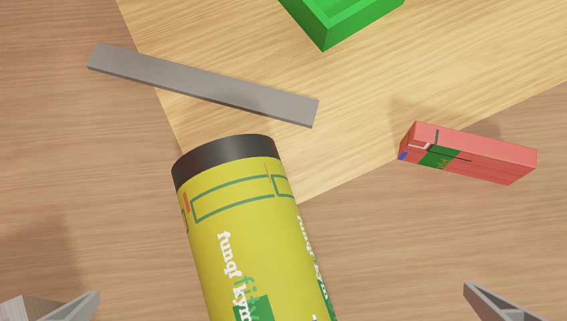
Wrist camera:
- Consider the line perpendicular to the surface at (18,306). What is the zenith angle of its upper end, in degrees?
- 0°
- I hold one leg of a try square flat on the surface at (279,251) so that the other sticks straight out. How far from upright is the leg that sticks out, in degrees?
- 21°
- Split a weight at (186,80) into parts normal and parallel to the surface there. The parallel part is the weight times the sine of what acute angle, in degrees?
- 0°
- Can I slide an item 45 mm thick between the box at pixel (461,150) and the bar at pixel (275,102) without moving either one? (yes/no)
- yes
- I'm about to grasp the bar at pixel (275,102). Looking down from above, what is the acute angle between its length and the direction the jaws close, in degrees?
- 16°
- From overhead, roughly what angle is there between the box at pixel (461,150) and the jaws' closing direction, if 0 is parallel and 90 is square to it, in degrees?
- 15°
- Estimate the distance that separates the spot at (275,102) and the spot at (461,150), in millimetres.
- 131 mm
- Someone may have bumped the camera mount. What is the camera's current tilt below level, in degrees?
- 69°
